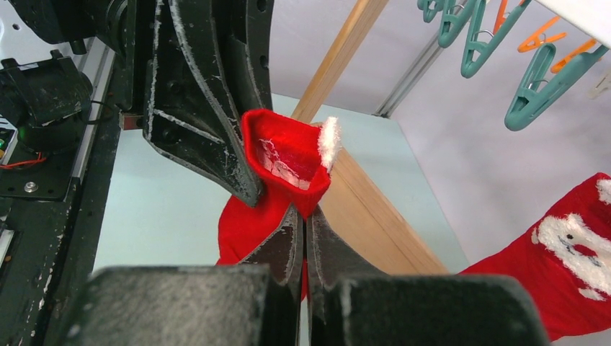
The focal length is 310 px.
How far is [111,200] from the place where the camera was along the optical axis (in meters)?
0.45

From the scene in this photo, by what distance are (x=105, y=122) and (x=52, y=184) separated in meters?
0.15

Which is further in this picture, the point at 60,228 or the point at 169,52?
the point at 60,228

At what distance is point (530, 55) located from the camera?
0.61 m

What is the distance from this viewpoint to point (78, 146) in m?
0.47

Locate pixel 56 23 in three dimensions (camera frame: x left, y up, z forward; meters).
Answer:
(0.181, 0.108, 0.221)

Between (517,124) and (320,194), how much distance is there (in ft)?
0.57

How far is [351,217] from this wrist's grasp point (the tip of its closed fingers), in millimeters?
483

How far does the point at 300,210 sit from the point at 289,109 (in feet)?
2.15

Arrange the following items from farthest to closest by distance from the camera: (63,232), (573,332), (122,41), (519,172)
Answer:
(519,172)
(63,232)
(573,332)
(122,41)

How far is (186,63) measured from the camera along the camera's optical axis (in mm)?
165

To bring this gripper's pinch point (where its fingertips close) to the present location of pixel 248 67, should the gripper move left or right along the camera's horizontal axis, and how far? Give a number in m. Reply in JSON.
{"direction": "left", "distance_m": 0.031}

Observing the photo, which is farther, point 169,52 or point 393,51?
point 393,51

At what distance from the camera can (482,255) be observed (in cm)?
66.1

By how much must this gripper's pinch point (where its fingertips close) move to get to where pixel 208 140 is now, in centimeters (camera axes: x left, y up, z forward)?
(5.4, 3.5, 2.4)

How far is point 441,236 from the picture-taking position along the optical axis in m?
0.71

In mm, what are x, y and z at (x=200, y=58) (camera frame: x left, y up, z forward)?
(53, 57, 152)

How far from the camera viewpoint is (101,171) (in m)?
0.48

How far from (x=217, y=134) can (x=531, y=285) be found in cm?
25.1

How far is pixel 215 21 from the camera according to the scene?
0.516ft

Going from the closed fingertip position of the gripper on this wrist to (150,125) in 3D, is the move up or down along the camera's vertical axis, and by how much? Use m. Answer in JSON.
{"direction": "up", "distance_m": 0.044}

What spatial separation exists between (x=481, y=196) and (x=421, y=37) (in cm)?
43.1

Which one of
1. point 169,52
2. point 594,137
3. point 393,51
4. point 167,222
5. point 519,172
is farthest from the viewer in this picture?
point 393,51

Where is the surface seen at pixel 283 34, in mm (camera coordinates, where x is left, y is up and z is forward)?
(58, 323, 725)

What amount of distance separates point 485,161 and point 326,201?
0.36 metres

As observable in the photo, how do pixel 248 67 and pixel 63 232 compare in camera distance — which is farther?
pixel 63 232

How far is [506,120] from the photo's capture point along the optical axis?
0.22 metres
